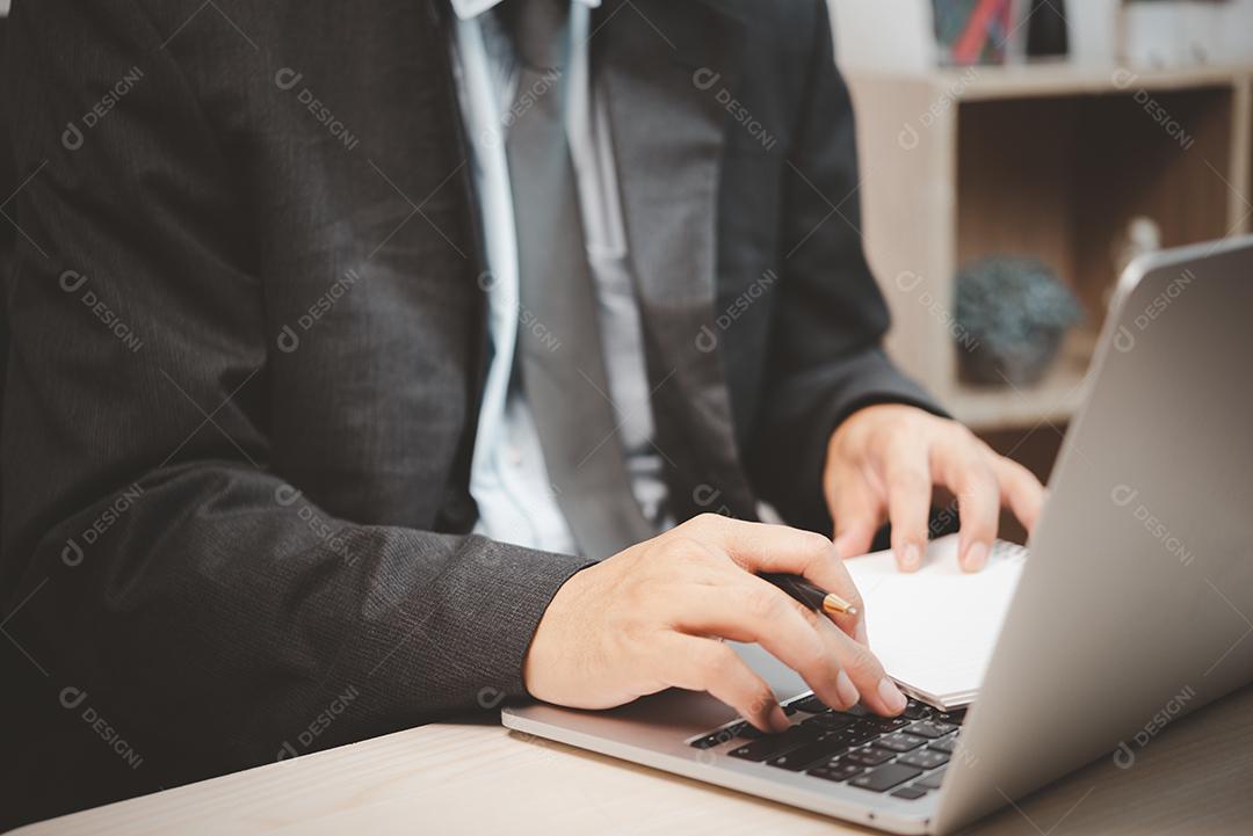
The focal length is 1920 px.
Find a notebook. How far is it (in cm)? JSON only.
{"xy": [938, 617], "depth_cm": 94.4}
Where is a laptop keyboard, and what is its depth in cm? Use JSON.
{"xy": [850, 746], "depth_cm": 81.5}
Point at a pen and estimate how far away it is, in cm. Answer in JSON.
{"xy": [810, 594], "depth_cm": 85.9}
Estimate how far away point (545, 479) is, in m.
1.26
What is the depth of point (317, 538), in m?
0.95
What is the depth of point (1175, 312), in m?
0.70
